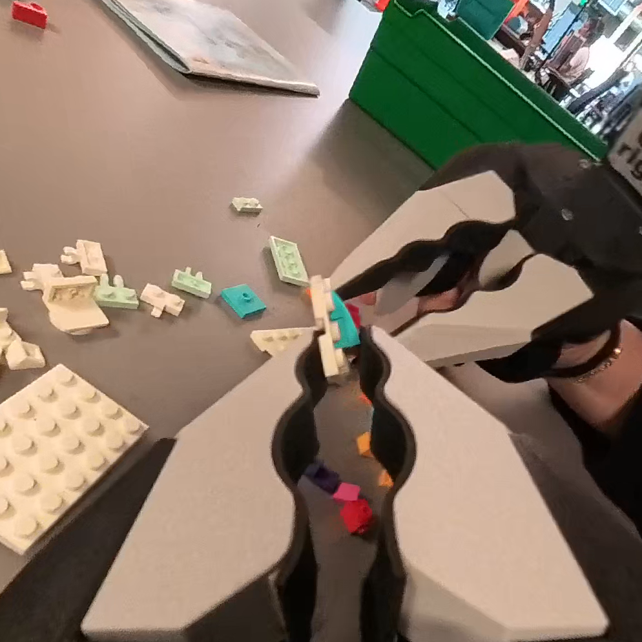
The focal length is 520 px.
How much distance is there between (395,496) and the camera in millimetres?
82

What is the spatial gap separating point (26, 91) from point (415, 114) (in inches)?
14.78

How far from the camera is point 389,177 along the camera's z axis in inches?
18.83

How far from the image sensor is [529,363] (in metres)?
0.21

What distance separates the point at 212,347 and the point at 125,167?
0.380 feet

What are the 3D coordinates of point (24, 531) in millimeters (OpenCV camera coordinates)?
(-70, 51, 122)

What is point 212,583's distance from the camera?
6.6 cm

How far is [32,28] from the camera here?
32.5cm

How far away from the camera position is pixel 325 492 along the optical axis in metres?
0.19

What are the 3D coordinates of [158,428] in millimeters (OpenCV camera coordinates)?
(-54, 38, 176)

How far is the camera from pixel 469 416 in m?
0.10

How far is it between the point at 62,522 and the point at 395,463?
96mm

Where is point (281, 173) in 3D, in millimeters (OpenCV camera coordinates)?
(-25, -95, 367)

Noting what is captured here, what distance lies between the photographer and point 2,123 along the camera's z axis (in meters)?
0.25

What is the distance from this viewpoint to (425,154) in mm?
566
